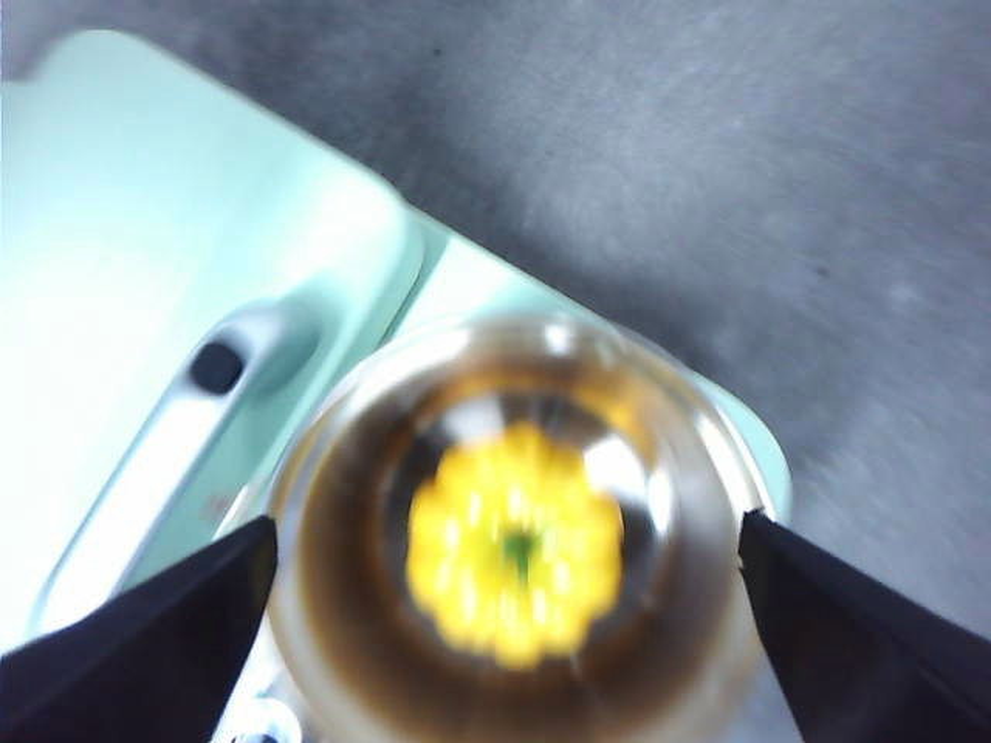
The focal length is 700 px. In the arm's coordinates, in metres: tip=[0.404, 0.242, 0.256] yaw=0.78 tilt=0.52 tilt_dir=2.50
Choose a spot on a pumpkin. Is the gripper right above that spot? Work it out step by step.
Pumpkin: at (514, 545)
Going straight down, the gripper lands at: (536, 505)
Error right in the picture ≈ -0.008 m
Error up in the picture ≈ -0.013 m
Picture right, in the arm's axes = (cos(yaw), sin(yaw)) = (cos(0.78), sin(0.78)) = (0.711, 0.703)
Picture up, in the arm's axes = (-sin(yaw), cos(yaw)) = (-0.703, 0.711)
Move = error right · picture right + error up · picture up = -0.008 · (0.711, 0.703) + (-0.013) · (-0.703, 0.711) = (0.003, -0.015) m
Goal = tip + move = (0.404, 0.242) + (0.003, -0.015) = (0.407, 0.227) m
Length of the move = √(0.003² + (-0.015)²) = 0.015 m
Lined up (within 0.02 m)? 0.015 < 0.02, so yes
